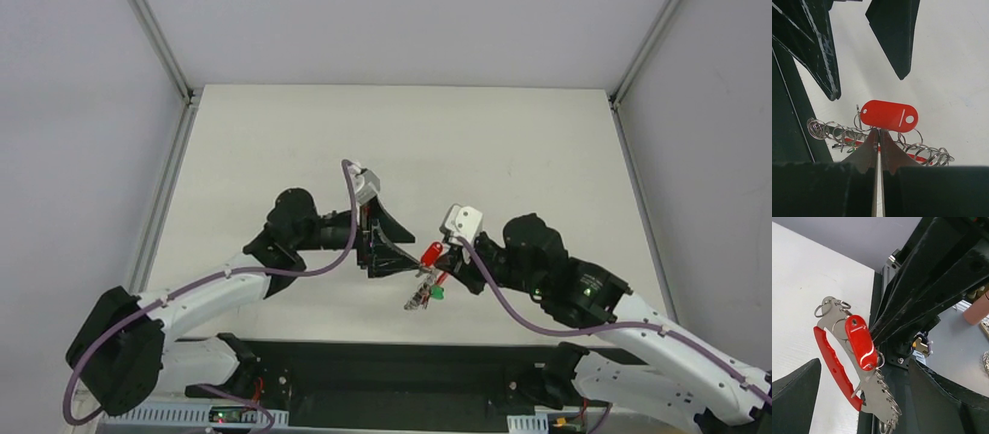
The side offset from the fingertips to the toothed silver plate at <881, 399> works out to seventeen millimetres right.
